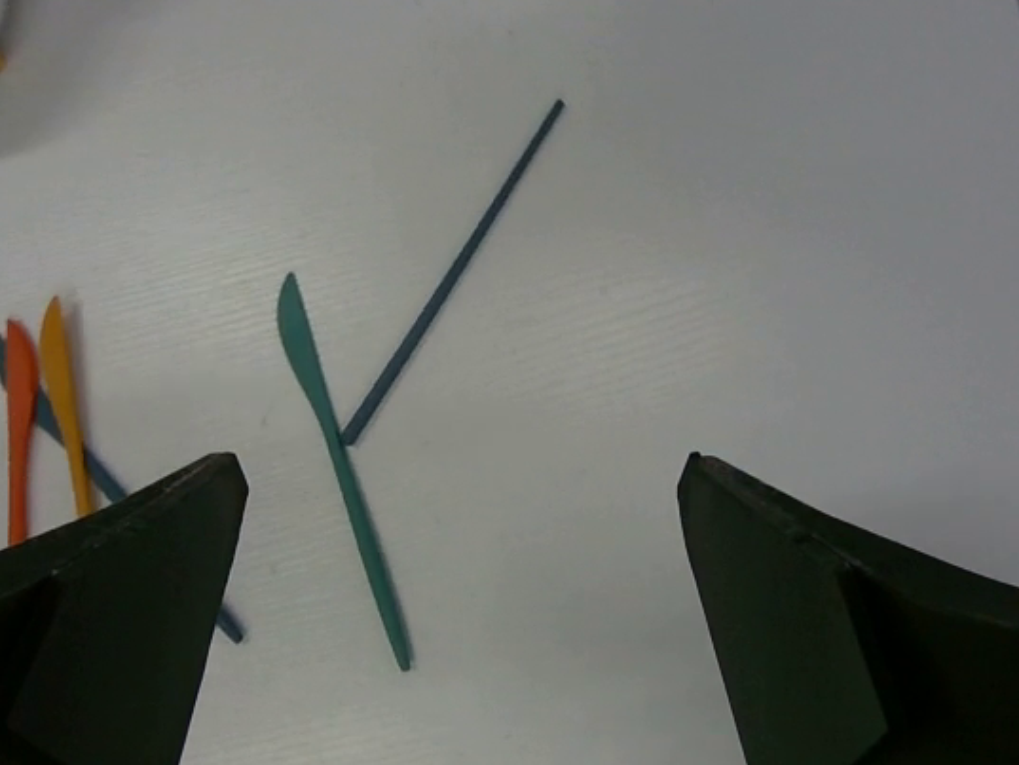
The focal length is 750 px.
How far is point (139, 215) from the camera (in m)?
0.355
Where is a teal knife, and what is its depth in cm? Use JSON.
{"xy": [293, 314], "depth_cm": 34.9}
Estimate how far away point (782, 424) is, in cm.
33.5
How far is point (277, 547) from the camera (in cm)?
34.4
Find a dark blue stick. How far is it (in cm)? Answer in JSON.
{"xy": [452, 276], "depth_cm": 34.3}
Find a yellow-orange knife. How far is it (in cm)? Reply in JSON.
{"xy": [55, 355], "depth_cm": 34.8}
